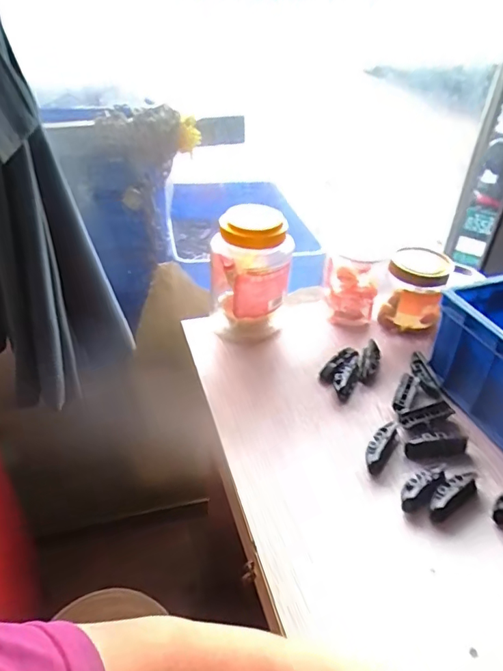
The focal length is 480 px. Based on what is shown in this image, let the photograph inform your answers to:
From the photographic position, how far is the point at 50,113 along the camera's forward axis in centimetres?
91.4

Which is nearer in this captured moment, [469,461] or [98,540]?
[469,461]

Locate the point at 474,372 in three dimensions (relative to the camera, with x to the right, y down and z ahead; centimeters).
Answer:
(25.5, 4.2, 54.7)

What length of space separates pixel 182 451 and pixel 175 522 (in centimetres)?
19.8

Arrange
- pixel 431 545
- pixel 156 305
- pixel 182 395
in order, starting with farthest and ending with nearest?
pixel 182 395
pixel 156 305
pixel 431 545

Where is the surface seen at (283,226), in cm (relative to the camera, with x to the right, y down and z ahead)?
(4.1, -13.9, 60.9)

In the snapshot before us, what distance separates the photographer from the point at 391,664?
14.47 inches

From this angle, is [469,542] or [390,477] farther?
[390,477]

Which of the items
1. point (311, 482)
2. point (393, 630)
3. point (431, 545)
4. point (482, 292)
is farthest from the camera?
point (482, 292)

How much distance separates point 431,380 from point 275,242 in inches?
10.44

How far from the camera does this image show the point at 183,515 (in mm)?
1268

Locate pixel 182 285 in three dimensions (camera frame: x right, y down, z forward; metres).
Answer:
(-0.145, -0.105, 1.003)

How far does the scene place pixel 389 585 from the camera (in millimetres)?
415

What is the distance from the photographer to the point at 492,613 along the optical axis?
401mm

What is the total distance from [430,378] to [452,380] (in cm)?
3.2

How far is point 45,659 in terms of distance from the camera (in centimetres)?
23.8

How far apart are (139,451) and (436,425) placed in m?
0.899

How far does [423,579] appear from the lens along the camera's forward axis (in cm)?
42.0

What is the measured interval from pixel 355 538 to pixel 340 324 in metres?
0.345

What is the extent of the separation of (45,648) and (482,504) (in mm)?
407

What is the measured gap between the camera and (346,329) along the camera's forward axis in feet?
2.378

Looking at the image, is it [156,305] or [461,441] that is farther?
[156,305]

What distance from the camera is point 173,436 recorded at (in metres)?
1.233
